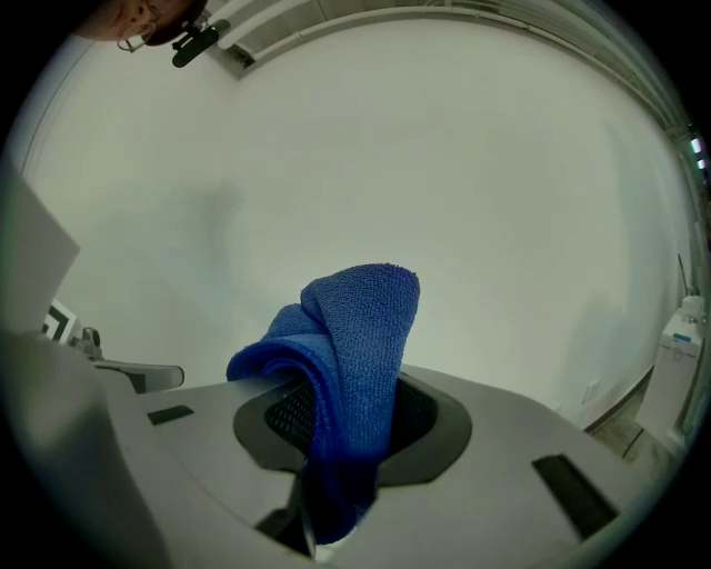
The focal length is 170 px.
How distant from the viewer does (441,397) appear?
0.191 ft

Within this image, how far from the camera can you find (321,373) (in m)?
0.069

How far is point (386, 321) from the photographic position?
8.7 centimetres

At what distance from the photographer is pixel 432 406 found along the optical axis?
0.058 metres

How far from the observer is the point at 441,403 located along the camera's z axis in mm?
55

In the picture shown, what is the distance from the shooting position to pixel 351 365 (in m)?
0.073

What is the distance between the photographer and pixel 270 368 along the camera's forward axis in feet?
0.271

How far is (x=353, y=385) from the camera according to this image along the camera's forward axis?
0.232ft
